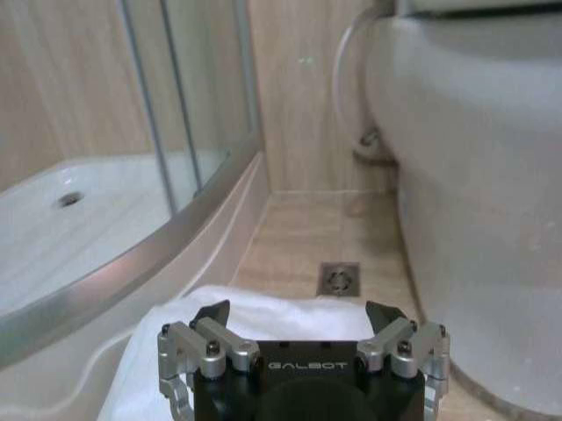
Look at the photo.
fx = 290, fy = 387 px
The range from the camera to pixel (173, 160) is 59.2 centimetres.
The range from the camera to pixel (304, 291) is 66.2 centimetres.
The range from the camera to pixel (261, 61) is 81.4 centimetres.
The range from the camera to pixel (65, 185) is 89.1 centimetres.
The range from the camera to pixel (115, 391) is 41.2 centimetres.
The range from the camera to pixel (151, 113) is 53.4 centimetres.
